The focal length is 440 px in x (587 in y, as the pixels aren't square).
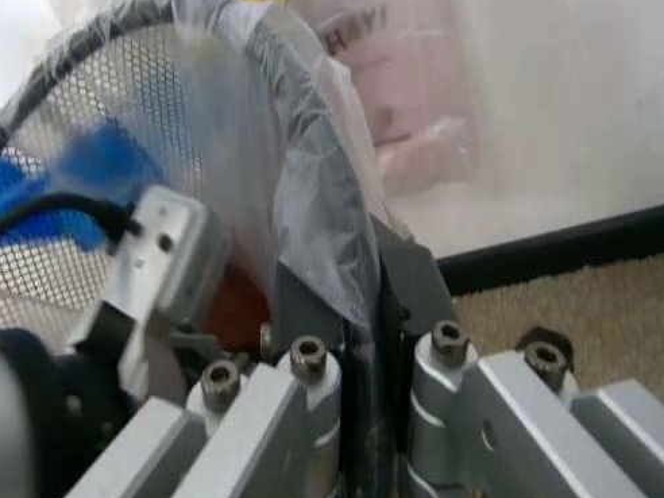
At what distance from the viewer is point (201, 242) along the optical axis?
175mm

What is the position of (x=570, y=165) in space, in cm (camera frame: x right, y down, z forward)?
(24.3, -6.5, 46.9)

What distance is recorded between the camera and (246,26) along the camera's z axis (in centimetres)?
11.5

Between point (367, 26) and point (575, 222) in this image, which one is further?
point (575, 222)

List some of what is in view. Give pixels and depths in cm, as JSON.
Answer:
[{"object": "garbage bag", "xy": [313, 166], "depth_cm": 10.3}]

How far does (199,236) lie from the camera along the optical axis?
174 millimetres

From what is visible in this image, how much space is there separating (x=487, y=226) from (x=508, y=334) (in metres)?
0.097

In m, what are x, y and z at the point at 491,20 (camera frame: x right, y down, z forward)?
(0.142, -0.153, 0.401)

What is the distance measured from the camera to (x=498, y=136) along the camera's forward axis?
1.505ft

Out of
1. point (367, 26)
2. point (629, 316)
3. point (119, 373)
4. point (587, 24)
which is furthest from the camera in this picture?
point (629, 316)

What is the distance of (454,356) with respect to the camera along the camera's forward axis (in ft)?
0.285

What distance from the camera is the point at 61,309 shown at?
207mm

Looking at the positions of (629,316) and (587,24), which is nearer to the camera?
(587,24)

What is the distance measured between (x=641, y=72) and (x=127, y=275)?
1.492 feet

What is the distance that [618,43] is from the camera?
40.3 centimetres

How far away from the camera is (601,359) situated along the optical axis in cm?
47.6

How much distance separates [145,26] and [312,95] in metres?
0.074

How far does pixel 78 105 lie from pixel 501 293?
19.75 inches
